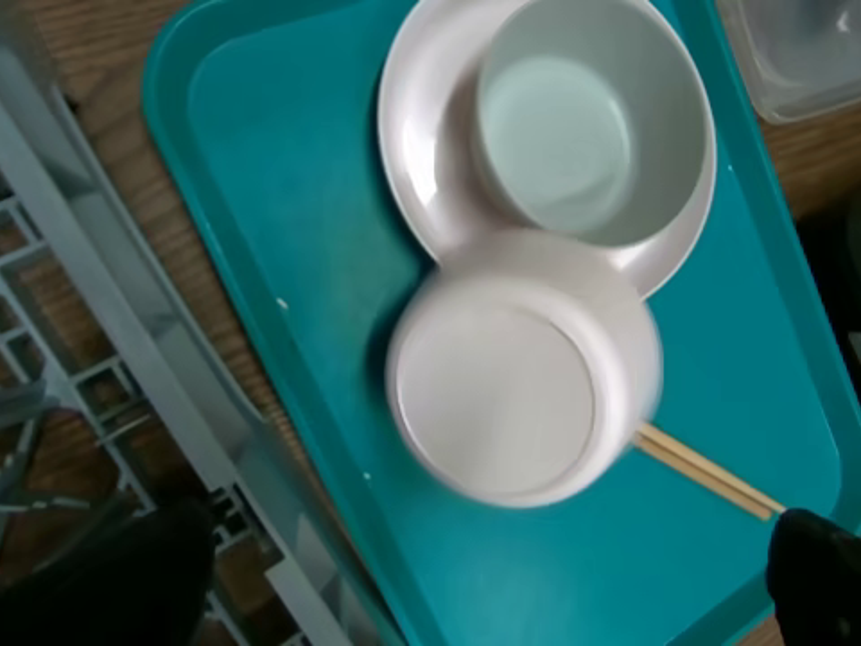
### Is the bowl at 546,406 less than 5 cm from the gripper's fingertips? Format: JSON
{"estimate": false}

